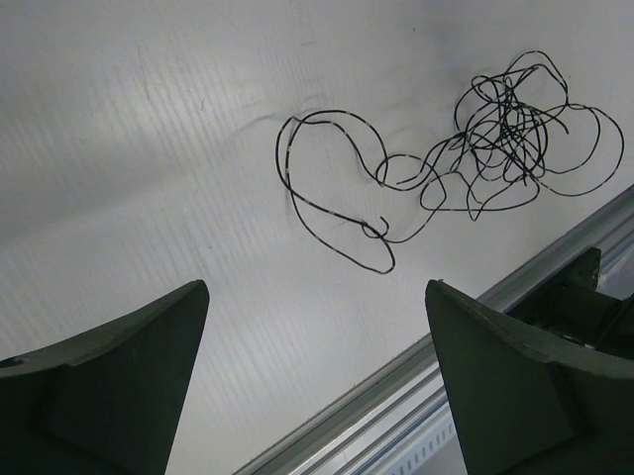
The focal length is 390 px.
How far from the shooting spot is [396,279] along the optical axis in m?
0.33

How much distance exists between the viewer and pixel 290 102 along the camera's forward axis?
0.760 ft

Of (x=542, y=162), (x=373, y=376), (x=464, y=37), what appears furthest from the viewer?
(x=542, y=162)

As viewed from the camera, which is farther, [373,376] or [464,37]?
[373,376]

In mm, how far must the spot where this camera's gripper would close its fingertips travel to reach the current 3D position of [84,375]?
89

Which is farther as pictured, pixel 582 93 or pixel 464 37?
pixel 582 93

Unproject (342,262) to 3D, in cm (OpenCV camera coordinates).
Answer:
(1.7, 1.4, 28.9)

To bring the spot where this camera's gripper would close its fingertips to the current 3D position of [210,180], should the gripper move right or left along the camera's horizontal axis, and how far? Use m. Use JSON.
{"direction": "left", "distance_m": 0.060}

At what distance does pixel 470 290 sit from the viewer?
0.39 metres

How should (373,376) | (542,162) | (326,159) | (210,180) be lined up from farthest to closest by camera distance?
(542,162) > (373,376) > (326,159) > (210,180)

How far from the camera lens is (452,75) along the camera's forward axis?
29.3cm

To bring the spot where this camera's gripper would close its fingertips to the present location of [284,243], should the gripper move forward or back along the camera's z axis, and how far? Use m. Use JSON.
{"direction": "forward", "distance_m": 0.108}

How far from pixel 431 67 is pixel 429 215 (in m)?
0.11

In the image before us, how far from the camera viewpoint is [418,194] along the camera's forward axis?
310 millimetres

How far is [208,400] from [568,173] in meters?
0.43

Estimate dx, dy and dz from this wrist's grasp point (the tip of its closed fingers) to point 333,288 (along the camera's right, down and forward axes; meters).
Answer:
(0.012, 0.016, 0.141)

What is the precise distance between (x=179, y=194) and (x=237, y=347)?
0.11m

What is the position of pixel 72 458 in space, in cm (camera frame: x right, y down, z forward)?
(-4.5, 3.9, 7.0)

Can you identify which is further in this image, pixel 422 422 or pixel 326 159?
pixel 422 422

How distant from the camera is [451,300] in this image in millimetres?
121

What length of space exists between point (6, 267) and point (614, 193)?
0.63m

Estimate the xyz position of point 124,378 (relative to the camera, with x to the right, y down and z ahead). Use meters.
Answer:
(-0.044, 0.030, 0.086)

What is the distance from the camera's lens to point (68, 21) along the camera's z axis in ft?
0.55

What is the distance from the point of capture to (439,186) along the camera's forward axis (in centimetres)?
32.1

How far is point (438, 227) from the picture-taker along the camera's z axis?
33.5cm

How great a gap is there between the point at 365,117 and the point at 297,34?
69mm

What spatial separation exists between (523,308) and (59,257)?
45.9 cm
